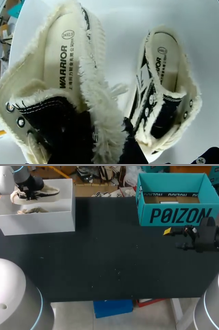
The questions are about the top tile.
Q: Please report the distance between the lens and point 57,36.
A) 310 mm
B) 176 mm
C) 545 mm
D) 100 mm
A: D
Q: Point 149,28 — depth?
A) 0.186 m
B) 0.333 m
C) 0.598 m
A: A
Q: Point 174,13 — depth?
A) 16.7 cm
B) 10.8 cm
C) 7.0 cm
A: A
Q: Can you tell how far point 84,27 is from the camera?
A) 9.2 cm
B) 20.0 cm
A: A
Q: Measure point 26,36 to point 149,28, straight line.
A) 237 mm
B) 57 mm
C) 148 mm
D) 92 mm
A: A
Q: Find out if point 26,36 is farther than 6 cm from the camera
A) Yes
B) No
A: A
